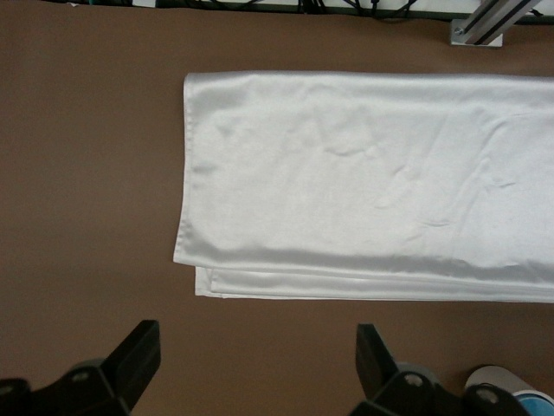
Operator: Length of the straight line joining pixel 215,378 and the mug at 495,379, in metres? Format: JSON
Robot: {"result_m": 0.430}
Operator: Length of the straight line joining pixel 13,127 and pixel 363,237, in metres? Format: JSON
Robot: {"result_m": 0.605}
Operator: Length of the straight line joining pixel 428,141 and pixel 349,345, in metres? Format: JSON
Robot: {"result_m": 0.347}
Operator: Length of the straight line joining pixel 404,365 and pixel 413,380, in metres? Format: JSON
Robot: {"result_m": 0.490}
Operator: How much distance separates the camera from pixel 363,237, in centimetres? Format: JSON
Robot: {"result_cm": 53.1}
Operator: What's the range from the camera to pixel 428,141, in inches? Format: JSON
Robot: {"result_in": 20.9}
